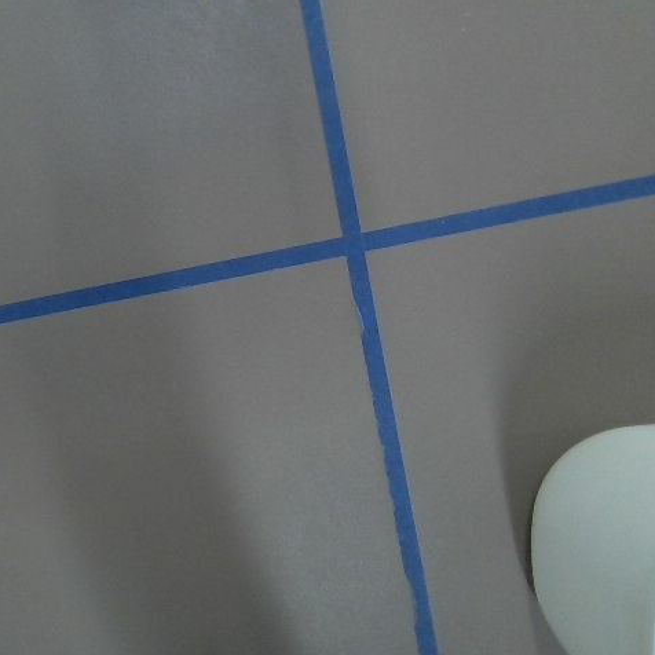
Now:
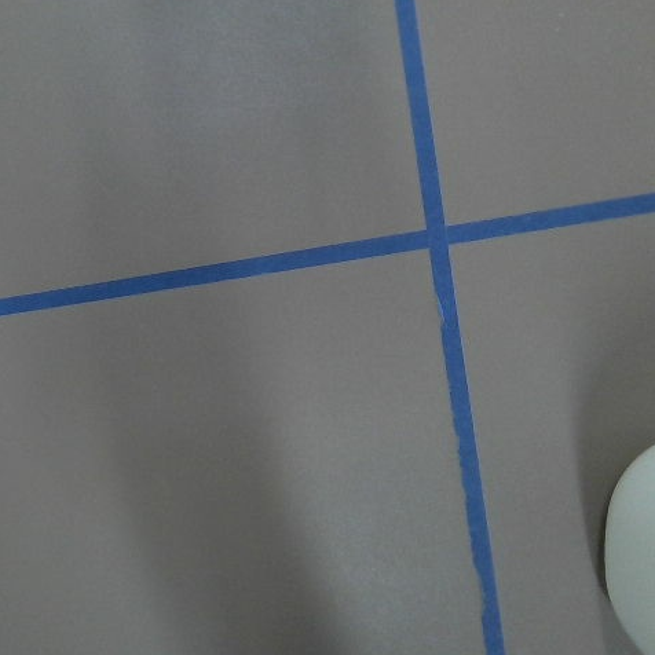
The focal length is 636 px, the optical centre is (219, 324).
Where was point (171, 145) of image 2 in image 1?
[78, 157]
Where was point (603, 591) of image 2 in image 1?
[533, 596]
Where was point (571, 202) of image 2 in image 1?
[485, 205]
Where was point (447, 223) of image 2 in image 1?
[363, 230]
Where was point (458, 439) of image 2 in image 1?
[384, 448]
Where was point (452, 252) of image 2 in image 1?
[368, 259]
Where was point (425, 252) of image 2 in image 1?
[343, 260]
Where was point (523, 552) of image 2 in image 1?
[453, 559]
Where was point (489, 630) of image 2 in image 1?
[422, 640]
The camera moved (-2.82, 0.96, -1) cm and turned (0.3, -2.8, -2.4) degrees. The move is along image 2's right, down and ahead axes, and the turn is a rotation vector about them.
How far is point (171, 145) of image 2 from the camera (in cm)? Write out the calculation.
Same point in image 1: (78, 157)
Lens distortion: small
With the camera's turn undone = (78, 157) rotated by (-0.3, 2.8, 2.4) degrees = (117, 157)
Shift in x = 117 - 171 = -54 px
Pixels from centre = 117 - 219 = -102 px
Depth = (focal length * move right - pixels from centre * move ahead) / shift = (636 * (-2.82) - (-102) * (-1)) / (-54) = (-1793.52 - 102) / (-54) = -1895.52 / (-54) = 35.1 cm
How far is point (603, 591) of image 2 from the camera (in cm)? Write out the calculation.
Same point in image 1: (533, 596)
Lens distortion: small
With the camera's turn undone = (533, 596) rotated by (-0.3, 2.8, 2.4) degrees = (561, 621)
Shift in x = 561 - 603 = -42 px
Pixels from centre = 561 - 219 = 342 px
Depth = (focal length * move right - pixels from centre * move ahead) / shift = (636 * (-2.82) - 342 * (-1)) / (-42) = (-1793.52 - (-342)) / (-42) = -1451.52 / (-42) = 34.6 cm
